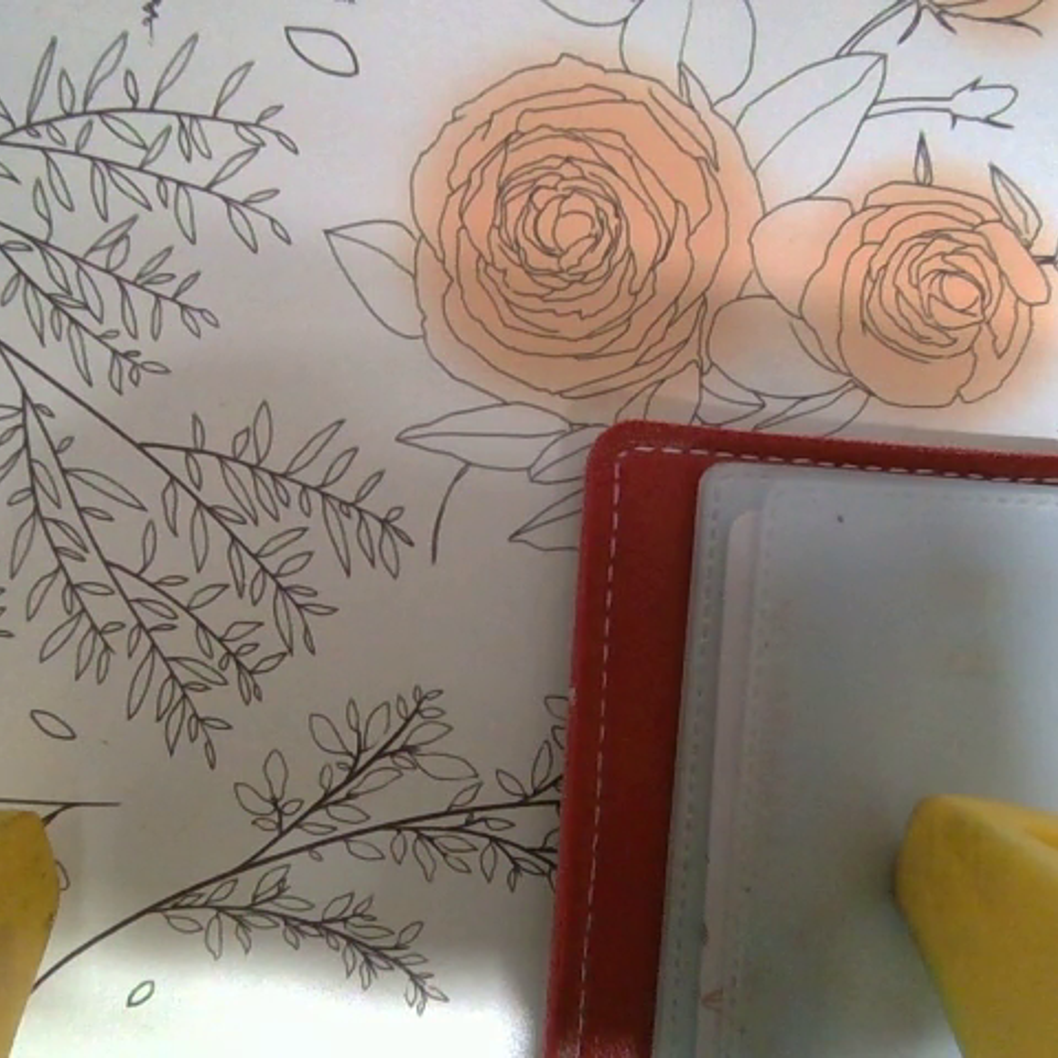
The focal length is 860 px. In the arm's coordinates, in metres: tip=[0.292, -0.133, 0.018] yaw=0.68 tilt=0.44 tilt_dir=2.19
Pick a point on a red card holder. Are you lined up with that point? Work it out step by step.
Red card holder: at (646, 468)
Where the gripper would land: (475, 821)
Error right in the picture ≈ 0.020 m
Error up in the picture ≈ 0.041 m
Picture right, in the arm's axes = (cos(yaw), sin(yaw)) = (cos(0.68), sin(0.68)) = (0.778, 0.629)
Picture up, in the arm's axes = (-sin(yaw), cos(yaw)) = (-0.629, 0.778)
Move = error right × picture right + error up × picture up = 0.020 × (0.778, 0.629) + 0.041 × (-0.629, 0.778) = (-0.010, 0.044) m
Target = tip + move = (0.292, -0.133) + (-0.010, 0.044) = (0.282, -0.089) m
Length of the move = √((-0.010)² + 0.044²) = 0.045 m
Lined up (within 0.02 m)? 0.045 ≥ 0.02, so no
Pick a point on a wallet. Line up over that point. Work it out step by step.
Wallet: at (834, 633)
Where the gripper would land: (475, 821)
Error right in the picture ≈ 0.040 m
Error up in the picture ≈ 0.023 m
Picture right, in the arm's axes = (cos(yaw), sin(yaw)) = (cos(0.68), sin(0.68)) = (0.778, 0.629)
Picture up, in the arm's axes = (-sin(yaw), cos(yaw)) = (-0.629, 0.778)
Move = error right × picture right + error up × picture up = 0.040 × (0.778, 0.629) + 0.023 × (-0.629, 0.778) = (0.017, 0.043) m
Target = tip + move = (0.292, -0.133) + (0.017, 0.043) = (0.309, -0.090) m
Length of the move = √(0.017² + 0.043²) = 0.046 m
Lined up before moving (within 0.02 m)? 0.046 ≥ 0.02, so no
